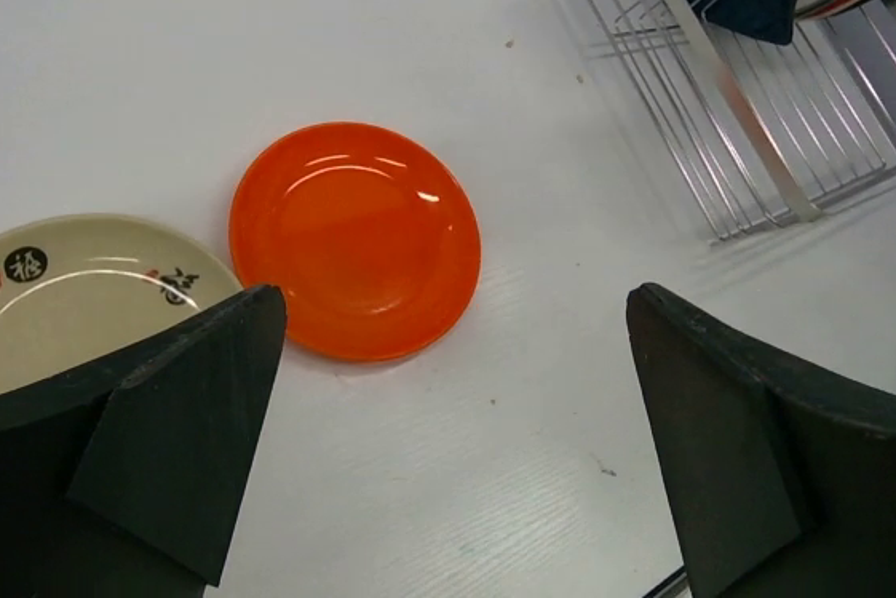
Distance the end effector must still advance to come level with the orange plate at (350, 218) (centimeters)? The orange plate at (350, 218) is 15.9 cm ahead.
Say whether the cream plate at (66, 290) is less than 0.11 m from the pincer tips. No
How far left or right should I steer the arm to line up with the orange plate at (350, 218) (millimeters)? Estimate: 72 mm left.
